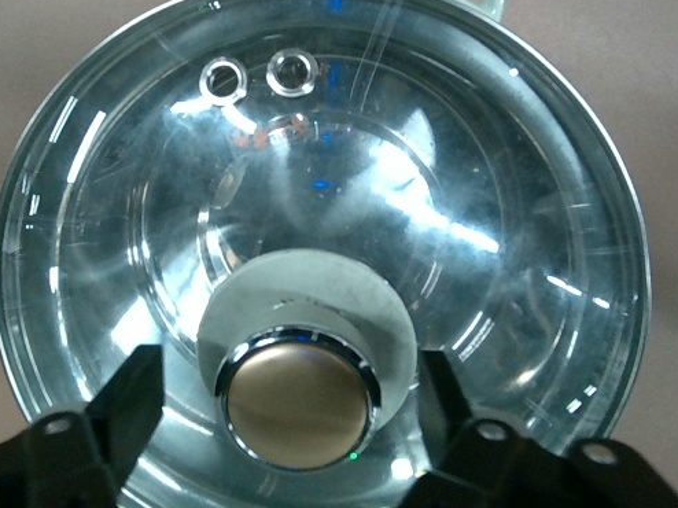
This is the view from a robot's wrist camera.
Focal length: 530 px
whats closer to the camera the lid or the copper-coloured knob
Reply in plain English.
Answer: The copper-coloured knob, I think.
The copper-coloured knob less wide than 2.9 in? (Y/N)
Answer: Y
